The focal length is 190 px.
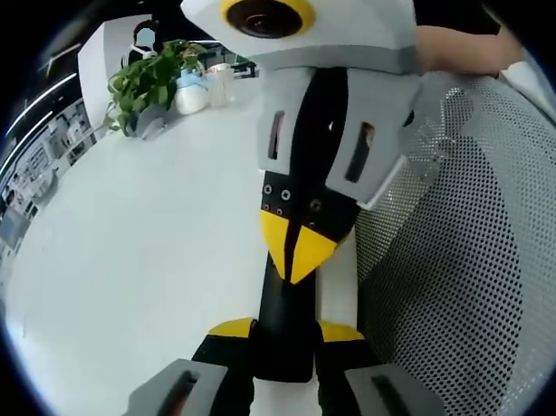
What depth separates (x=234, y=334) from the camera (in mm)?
83

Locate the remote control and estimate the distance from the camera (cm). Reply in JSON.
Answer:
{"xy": [291, 332], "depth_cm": 9.9}

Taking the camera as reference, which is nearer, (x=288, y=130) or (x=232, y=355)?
(x=232, y=355)

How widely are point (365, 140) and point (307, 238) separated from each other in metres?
0.07

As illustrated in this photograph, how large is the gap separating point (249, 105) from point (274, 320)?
583 millimetres

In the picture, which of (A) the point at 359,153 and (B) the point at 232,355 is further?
(A) the point at 359,153

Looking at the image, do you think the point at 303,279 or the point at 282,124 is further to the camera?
the point at 303,279

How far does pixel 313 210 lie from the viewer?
4.42 inches

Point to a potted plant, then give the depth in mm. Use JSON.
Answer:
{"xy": [146, 88], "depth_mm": 409}

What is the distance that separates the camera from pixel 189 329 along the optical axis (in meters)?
0.13

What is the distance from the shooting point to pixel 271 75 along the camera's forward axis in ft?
0.32

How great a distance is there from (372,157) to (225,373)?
11.4 cm

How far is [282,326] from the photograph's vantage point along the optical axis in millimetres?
102

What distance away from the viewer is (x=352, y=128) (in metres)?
0.08

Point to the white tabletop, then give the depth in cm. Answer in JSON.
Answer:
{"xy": [123, 264], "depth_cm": 17.7}

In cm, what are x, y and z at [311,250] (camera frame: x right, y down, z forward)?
(2.3, 2.9, 12.4)

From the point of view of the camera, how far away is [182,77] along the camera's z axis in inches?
18.07

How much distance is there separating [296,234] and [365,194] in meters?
0.06

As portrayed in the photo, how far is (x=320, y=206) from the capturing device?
0.11m

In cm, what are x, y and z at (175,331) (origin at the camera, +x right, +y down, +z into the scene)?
(-9.7, 11.2, 13.1)
